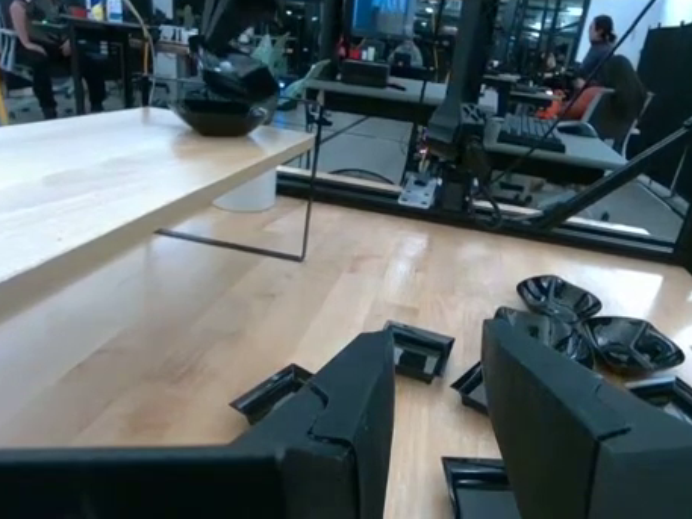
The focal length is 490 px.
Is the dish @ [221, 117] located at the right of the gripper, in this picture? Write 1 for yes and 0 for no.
0
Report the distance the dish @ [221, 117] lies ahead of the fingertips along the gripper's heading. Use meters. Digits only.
0.323
